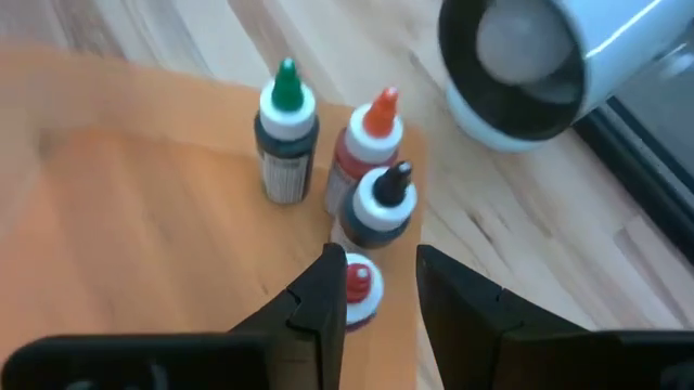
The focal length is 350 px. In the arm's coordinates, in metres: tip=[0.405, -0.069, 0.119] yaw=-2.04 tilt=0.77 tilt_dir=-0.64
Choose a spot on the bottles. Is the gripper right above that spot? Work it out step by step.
Bottles: pixel (347, 172)
Where the gripper would land: (362, 274)
Gap right in the image ≈ -0.001 m
Gap up in the image ≈ 0.060 m
Image right, in the arm's axes = (cos(yaw), sin(yaw)) = (cos(-2.04), sin(-2.04)) = (-0.452, -0.892)
Image up, in the arm's axes = (-sin(yaw), cos(yaw)) = (0.892, -0.452)
Move = gap right × image right + gap up × image up = -0.001 × (-0.452, -0.892) + 0.060 × (0.892, -0.452) = (0.054, -0.026) m
Target = tip + move = (0.405, -0.069) + (0.054, -0.026) = (0.459, -0.095) m
Distance to move = √(0.054² + (-0.026)²) = 0.060 m
Lined up (within 0.02 m)? 0.060 ≥ 0.02, so no
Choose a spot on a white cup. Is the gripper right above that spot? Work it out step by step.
White cup: pixel (564, 60)
Where the gripper would land: (362, 274)
Gap right in the image ≈ 0.116 m
Gap up in the image ≈ 0.121 m
Image right, in the arm's axes = (cos(yaw), sin(yaw)) = (cos(-2.04), sin(-2.04)) = (-0.452, -0.892)
Image up, in the arm's axes = (-sin(yaw), cos(yaw)) = (0.892, -0.452)
Move = gap right × image right + gap up × image up = 0.116 × (-0.452, -0.892) + 0.121 × (0.892, -0.452) = (0.055, -0.158) m
Target = tip + move = (0.405, -0.069) + (0.055, -0.158) = (0.460, -0.227) m
Distance to move = √(0.055² + (-0.158)²) = 0.167 m
Lined up (within 0.02 m)? 0.167 ≥ 0.02, so no
